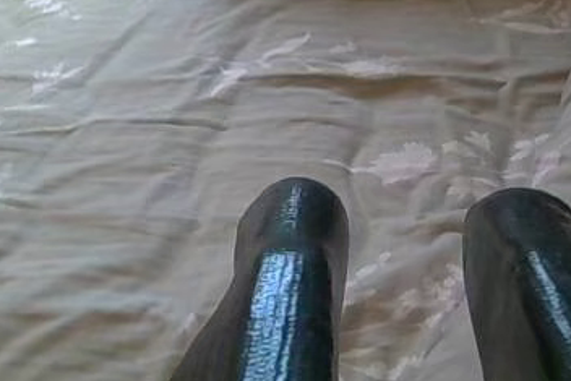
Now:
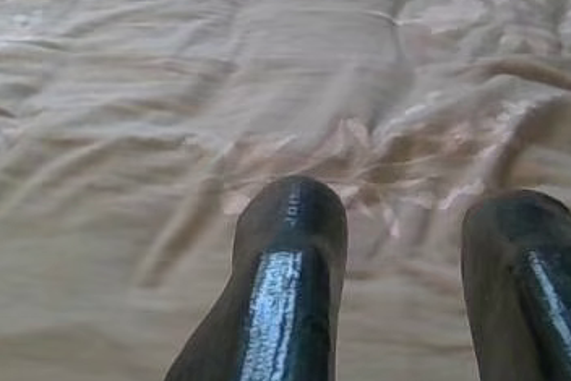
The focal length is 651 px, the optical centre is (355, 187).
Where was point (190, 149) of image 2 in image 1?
[153, 320]
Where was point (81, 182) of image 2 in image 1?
[47, 359]
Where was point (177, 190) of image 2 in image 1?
[140, 366]
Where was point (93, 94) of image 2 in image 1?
[59, 260]
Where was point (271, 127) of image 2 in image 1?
hidden
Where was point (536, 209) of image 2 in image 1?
on the gripper
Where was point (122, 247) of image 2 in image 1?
out of view
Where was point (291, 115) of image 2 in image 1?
hidden
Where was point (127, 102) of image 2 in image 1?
[92, 268]
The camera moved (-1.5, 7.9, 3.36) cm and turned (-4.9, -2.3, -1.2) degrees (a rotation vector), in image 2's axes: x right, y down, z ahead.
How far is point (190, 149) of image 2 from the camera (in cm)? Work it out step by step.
Same point in image 1: (153, 320)
Lens distortion: small
Corrected for the turn = (153, 320) rotated by (4.9, 2.3, 1.2) degrees = (182, 258)
Shift in y = 258 − 149 = 109 px
Pixels from centre = 258 − 187 = 71 px
Depth = (focal length × move down − pixels from centre × move ahead) / shift = (651 × 7.9 − 71 × 3.36) / 109 = (5142.9 − 238.56) / 109 = 4904.34 / 109 = 45.0 cm
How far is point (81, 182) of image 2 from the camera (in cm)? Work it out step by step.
Same point in image 1: (47, 359)
Lens distortion: small
Corrected for the turn = (47, 359) rotated by (4.9, 2.3, 1.2) degrees = (81, 292)
Shift in y = 292 − 182 = 110 px
Pixels from centre = 292 − 187 = 105 px
Depth = (focal length × move down − pixels from centre × move ahead) / shift = (651 × 7.9 − 105 × 3.36) / 110 = (5142.9 − 352.8) / 110 = 4790.1 / 110 = 43.5 cm
